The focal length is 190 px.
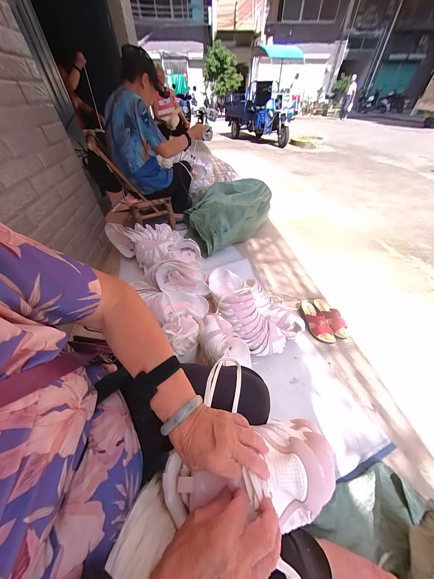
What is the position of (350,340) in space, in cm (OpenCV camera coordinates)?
(60.6, 23.0, 86.5)

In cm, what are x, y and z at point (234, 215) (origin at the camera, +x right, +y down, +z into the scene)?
(10.5, -45.1, 116.2)

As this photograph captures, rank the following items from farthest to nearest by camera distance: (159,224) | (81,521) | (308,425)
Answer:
(159,224) > (308,425) > (81,521)

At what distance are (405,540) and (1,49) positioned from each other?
72.06 inches

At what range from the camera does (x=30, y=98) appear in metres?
0.700

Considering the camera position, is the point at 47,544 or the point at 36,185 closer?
the point at 47,544

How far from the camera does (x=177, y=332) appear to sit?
1.867ft

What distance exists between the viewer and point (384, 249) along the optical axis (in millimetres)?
1446

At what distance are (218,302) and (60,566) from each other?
608 mm

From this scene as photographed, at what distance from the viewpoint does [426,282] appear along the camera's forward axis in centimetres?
119.1

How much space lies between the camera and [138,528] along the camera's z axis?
0.236 meters

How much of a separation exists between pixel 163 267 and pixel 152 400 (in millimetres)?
575

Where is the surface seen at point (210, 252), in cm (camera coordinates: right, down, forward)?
(-4.0, -23.0, 119.0)

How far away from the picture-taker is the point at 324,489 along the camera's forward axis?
0.256m

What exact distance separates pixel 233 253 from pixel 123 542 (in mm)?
1232

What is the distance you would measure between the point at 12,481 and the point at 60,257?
19.7 centimetres

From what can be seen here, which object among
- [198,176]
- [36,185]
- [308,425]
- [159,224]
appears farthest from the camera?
[198,176]

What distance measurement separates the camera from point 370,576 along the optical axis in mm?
395

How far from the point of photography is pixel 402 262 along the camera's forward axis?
1326 mm

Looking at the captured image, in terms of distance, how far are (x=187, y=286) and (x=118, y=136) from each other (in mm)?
955

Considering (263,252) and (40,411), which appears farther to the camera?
(263,252)

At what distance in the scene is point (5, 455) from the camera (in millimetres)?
145
